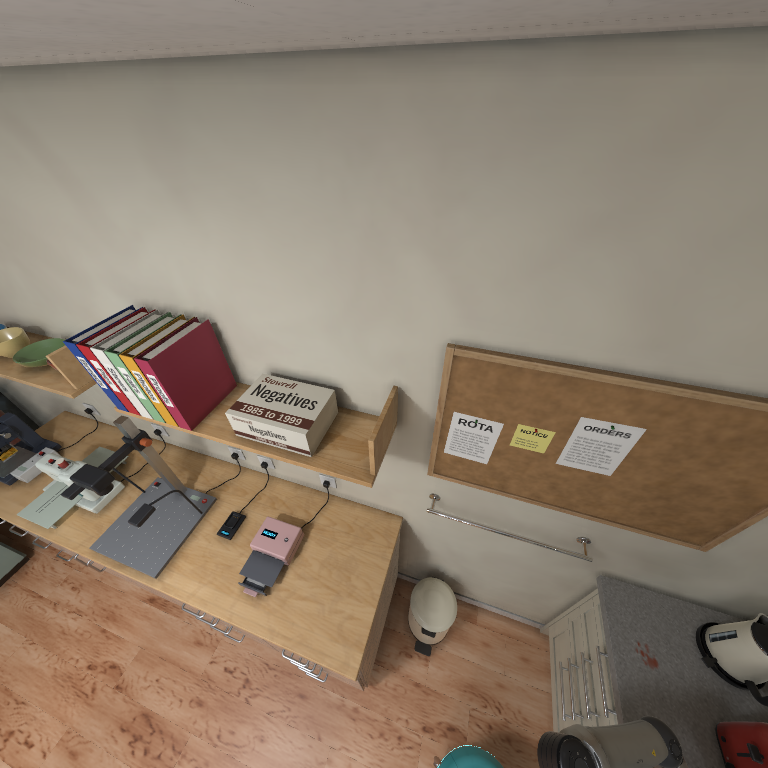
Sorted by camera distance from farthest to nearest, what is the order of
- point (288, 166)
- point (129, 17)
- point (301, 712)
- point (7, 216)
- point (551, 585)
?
1. point (301, 712)
2. point (551, 585)
3. point (7, 216)
4. point (288, 166)
5. point (129, 17)

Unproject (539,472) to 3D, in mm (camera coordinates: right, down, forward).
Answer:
(501, 285, 1020)

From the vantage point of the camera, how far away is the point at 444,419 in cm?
100.1

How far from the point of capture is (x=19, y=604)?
79.50 inches

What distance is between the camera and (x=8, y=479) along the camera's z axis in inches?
65.83

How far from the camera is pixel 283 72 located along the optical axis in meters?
0.575

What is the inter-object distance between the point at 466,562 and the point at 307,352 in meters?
1.391

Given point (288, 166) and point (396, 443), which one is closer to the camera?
point (288, 166)

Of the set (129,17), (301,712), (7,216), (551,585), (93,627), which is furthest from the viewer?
(93,627)

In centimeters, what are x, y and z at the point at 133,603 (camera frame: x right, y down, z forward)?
(-159.6, 139.9, 201.8)

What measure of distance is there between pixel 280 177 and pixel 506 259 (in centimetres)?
52.1

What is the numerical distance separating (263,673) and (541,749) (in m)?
1.633

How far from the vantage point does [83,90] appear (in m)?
0.709

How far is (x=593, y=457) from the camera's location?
0.906 meters

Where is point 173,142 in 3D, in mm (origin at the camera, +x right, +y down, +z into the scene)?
(-479, -550, 721)

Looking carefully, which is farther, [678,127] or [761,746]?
[761,746]

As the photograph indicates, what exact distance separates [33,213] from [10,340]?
0.655 metres

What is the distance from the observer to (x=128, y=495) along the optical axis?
1.642 metres

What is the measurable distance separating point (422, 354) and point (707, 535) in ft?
3.397

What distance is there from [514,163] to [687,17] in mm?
233

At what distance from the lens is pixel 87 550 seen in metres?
1.442

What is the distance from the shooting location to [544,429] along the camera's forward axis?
0.899 metres

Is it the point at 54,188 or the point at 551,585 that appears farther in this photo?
the point at 551,585
